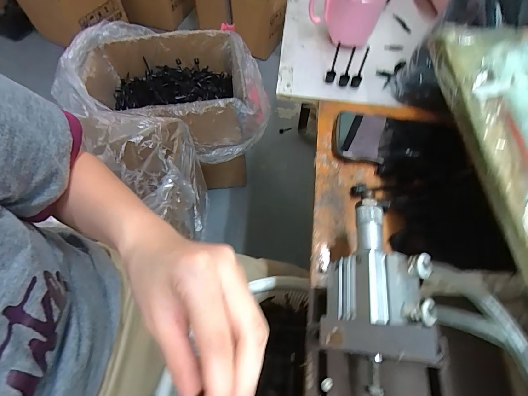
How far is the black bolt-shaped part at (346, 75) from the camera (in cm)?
42.1
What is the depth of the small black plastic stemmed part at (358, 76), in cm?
42.2
